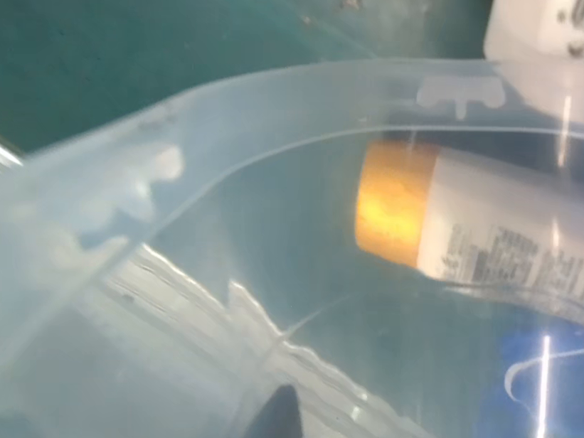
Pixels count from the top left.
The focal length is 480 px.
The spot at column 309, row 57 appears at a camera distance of 126 mm.
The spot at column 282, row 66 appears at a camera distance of 133 mm.
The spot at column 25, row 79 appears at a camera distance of 186 mm.
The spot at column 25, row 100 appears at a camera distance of 194 mm.
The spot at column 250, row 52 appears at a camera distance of 134 mm.
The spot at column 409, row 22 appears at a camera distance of 105 mm.
